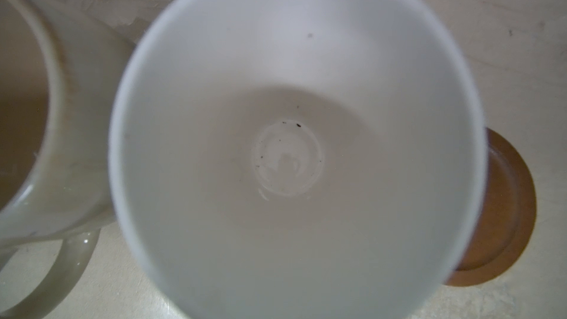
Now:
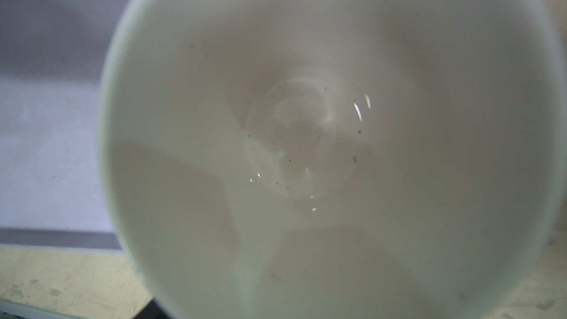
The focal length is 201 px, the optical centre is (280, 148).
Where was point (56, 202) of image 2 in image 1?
out of view
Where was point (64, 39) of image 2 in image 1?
out of view
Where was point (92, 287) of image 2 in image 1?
out of view
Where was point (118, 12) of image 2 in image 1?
out of view
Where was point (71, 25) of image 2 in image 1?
out of view
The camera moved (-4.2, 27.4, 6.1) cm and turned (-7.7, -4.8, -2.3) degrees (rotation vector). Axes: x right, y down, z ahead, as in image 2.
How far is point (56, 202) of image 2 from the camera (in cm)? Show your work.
Same point in image 1: out of view, so can't triangulate
Estimated depth ≈ 14.3 cm
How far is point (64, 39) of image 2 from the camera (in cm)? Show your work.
Same point in image 1: out of view, so can't triangulate
Estimated depth ≈ 13.1 cm
